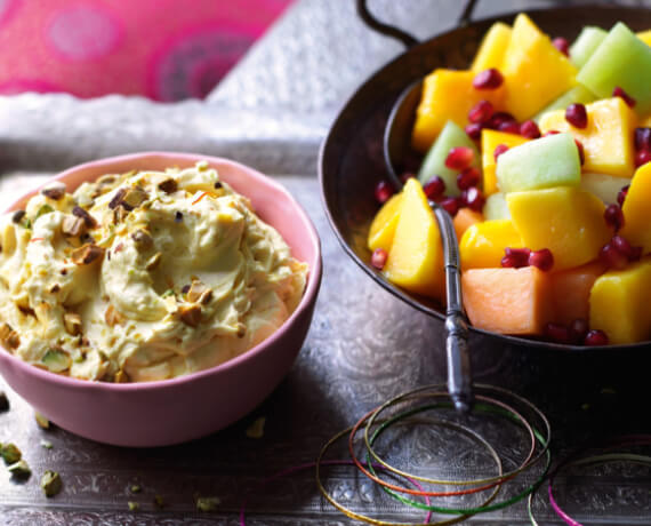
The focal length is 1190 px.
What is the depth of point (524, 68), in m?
0.469
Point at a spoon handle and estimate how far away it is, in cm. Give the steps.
Pixel: (455, 318)
Endpoints: (443, 208), (464, 412)
Size in pixels = sqrt((464 - 443)^2 + (412 - 208)^2) = 205 px
Actual size ≈ 6.5 cm
Depth = focal length * actual size / size in pixels = 1190 * 6.5 / 205 = 37.7 cm
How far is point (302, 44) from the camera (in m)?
0.635
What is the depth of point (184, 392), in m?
0.377
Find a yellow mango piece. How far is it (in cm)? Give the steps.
Pixel: (416, 246)
Endpoints: (411, 178), (419, 293)
Size in pixels = sqrt((419 - 411)^2 + (293 - 178)^2) = 115 px
Actual size ≈ 4.1 cm
Depth = focal length * actual size / size in pixels = 1190 * 4.1 / 115 = 42.4 cm
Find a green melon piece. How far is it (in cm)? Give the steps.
Pixel: (539, 165)
Endpoints: (496, 174), (578, 156)
Size in pixels = sqrt((578 - 496)^2 + (174 - 156)^2) = 84 px
Actual size ≈ 2.9 cm
Depth = focal length * actual size / size in pixels = 1190 * 2.9 / 84 = 41.1 cm
